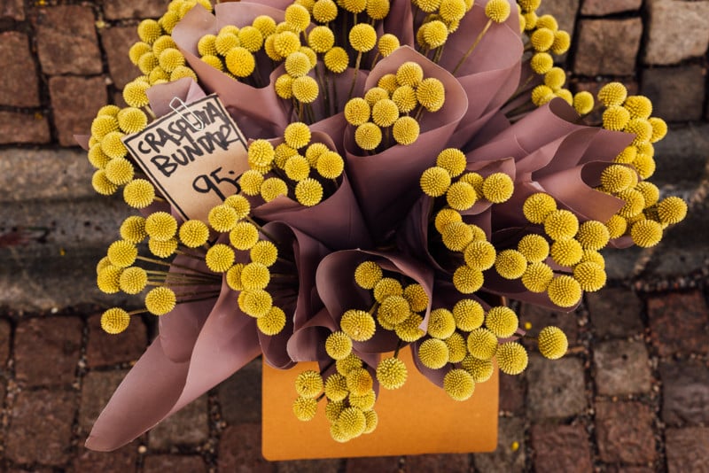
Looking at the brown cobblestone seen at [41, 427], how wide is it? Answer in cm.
about 10.1cm

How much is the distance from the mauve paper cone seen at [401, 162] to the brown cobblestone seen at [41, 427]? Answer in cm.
about 81.7cm

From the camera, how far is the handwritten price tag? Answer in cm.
about 61.3cm

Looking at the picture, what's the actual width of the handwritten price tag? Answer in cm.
about 8.7cm

